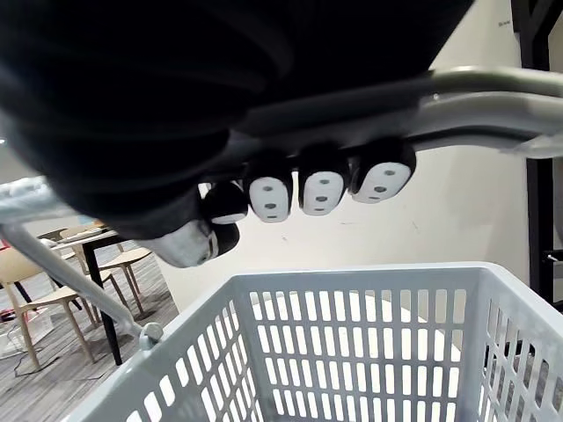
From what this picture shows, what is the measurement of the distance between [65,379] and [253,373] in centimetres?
178.2

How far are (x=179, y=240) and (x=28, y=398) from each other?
6.749ft

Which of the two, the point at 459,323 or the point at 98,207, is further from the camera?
the point at 459,323

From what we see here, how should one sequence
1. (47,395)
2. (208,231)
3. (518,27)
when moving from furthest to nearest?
(47,395) → (518,27) → (208,231)

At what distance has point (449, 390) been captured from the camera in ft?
0.787

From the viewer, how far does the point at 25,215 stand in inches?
3.69

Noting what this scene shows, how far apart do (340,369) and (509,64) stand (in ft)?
1.762

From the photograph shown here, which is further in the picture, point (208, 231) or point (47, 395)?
point (47, 395)

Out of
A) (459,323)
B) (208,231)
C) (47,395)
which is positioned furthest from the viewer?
(47,395)

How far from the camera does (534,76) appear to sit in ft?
0.230

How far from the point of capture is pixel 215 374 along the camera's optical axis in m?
0.235

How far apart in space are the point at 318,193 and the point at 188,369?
7.47 inches

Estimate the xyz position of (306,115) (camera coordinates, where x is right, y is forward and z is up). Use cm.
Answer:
(0.9, 7.7, 3.1)

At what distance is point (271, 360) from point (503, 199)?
0.521 m

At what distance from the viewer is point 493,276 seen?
189 millimetres

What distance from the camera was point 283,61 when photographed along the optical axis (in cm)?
6.1

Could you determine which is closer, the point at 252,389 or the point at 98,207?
the point at 98,207

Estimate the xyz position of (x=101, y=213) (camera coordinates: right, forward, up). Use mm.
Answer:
(-44, 67, 2)

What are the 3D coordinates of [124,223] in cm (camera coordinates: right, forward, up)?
(-3.9, 6.9, -0.1)

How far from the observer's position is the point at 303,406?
30.9 cm

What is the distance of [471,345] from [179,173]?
286mm

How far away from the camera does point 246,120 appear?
0.074m

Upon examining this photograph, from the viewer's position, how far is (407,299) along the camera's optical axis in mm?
268
